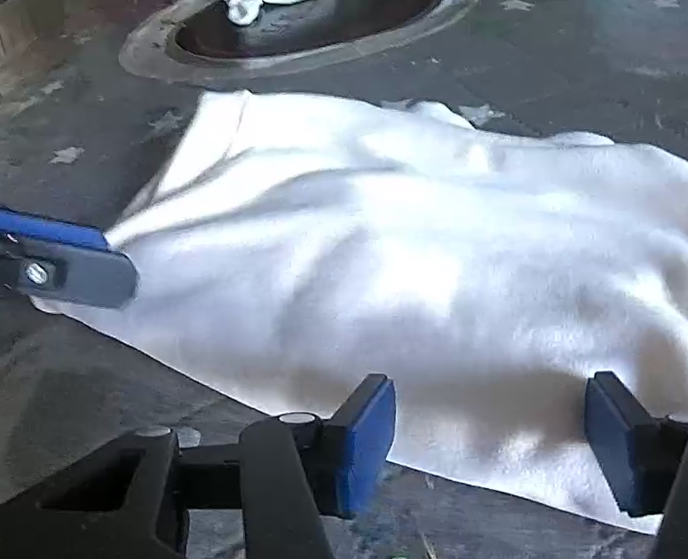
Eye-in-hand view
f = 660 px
point (186, 298) depth from viewpoint	22.1 centimetres
point (173, 230) depth from viewpoint	24.7 centimetres
point (486, 520) depth from viewpoint	16.7 centimetres
point (391, 53) depth from viewpoint	40.6 centimetres
point (393, 212) depth from viewpoint	23.5 centimetres
